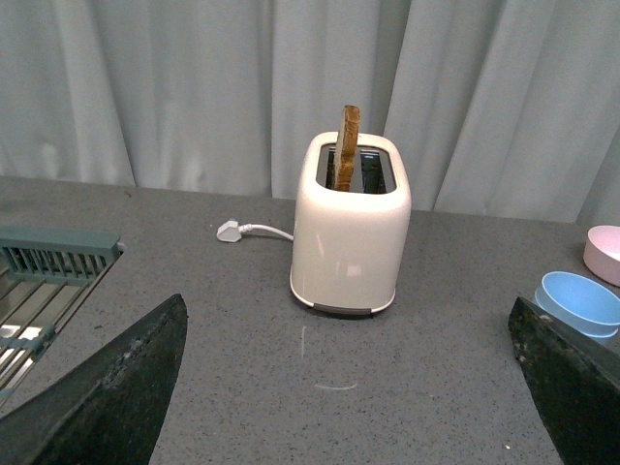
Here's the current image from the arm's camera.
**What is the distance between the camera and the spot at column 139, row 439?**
8cm

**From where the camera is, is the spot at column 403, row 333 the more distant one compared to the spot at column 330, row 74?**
No

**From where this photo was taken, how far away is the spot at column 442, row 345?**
46cm

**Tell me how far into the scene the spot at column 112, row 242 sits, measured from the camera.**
59cm

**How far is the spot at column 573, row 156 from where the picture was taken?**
65cm

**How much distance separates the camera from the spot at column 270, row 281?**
54cm

